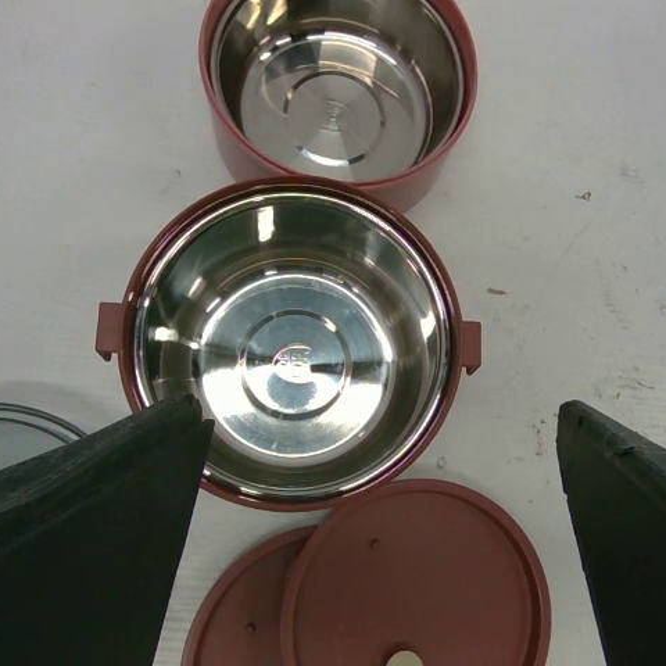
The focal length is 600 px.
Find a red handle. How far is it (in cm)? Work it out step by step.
Position in the image: (110, 325)
Edges: (107, 360), (111, 303)
Span in the image = √((111 − 107)² + (360 − 303)²) = 57 px
Real span ≈ 2.3 cm
Distance from the camera = focal length × real span ÷ span in the image = 600 × 2.3 ÷ 57 = 24.2 cm
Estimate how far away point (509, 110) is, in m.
0.398
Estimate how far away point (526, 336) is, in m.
0.373
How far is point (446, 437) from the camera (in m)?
0.354
